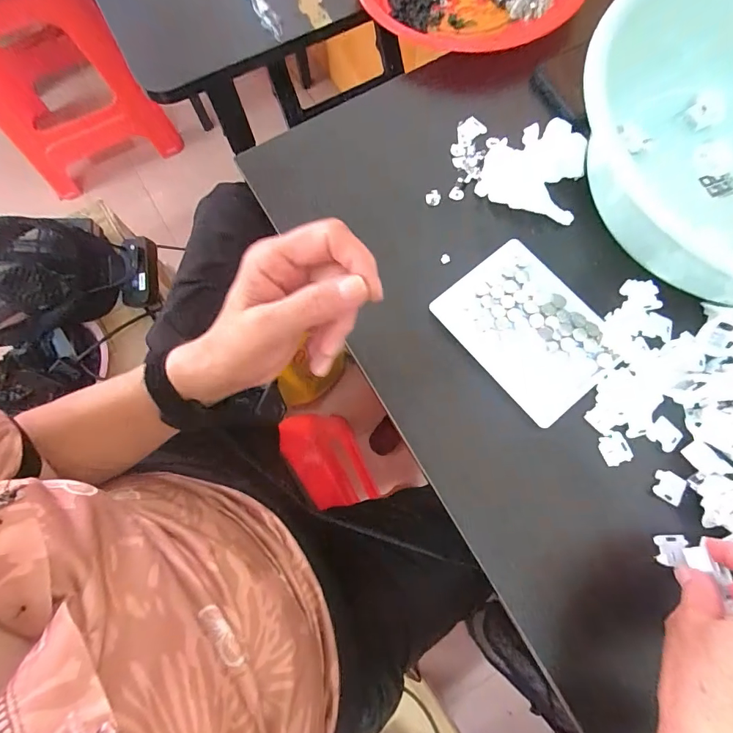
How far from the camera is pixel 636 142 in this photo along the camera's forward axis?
0.365 m

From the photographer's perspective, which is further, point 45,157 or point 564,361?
point 45,157

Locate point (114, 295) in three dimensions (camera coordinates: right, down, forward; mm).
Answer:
(-366, -104, 609)

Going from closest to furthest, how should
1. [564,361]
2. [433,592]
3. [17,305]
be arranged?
[564,361], [433,592], [17,305]

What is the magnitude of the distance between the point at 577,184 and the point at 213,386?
344 millimetres

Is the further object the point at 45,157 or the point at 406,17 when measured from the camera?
the point at 45,157

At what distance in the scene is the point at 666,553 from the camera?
0.957 feet

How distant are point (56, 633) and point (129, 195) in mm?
1226

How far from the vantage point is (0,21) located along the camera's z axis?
3.043 ft

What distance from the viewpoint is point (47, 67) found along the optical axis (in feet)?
3.384

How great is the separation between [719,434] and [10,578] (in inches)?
17.01

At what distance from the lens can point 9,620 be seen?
0.615ft

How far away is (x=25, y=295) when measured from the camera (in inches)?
21.84

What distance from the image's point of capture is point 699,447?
11.94 inches

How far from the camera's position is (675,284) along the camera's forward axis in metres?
0.334

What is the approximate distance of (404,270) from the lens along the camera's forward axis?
1.193 feet

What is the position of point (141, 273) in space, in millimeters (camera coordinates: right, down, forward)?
(-325, -134, 607)

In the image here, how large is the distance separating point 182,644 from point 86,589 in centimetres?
6.0

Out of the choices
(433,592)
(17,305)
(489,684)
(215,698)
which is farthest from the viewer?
(489,684)

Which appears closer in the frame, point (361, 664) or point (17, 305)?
point (361, 664)

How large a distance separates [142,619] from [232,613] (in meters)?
0.066

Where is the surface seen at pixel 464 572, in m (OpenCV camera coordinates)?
(0.102, 0.215, 0.438)

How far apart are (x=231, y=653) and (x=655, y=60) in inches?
21.27
